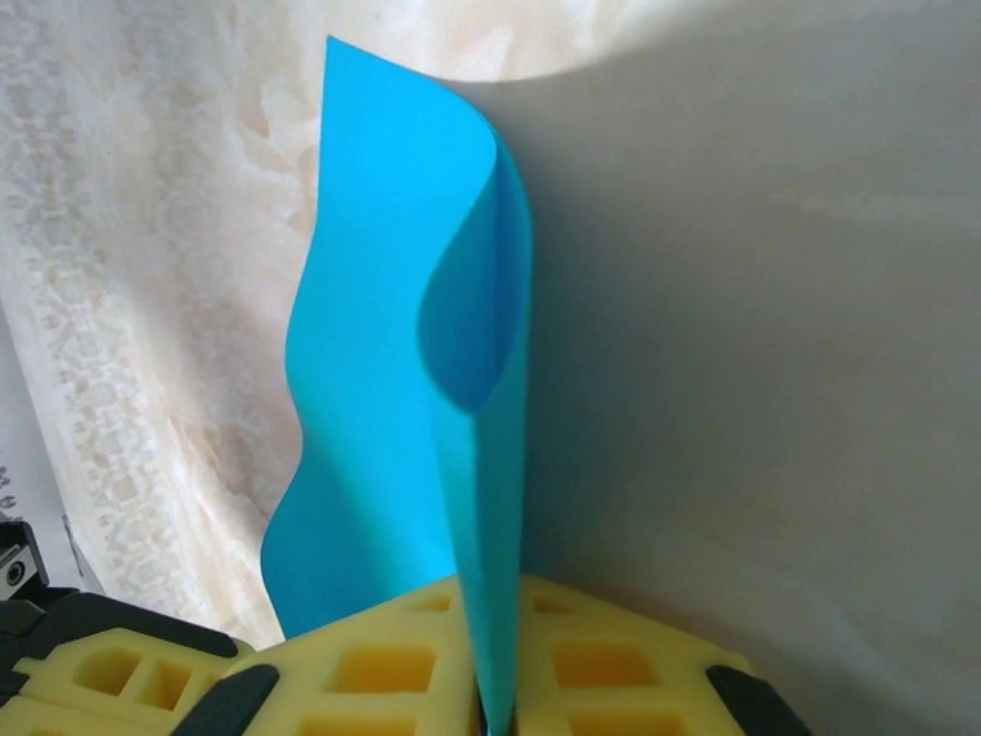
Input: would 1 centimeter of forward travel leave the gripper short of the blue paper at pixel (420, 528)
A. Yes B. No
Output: A
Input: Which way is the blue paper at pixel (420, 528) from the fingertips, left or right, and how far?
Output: Left 14 millimeters.
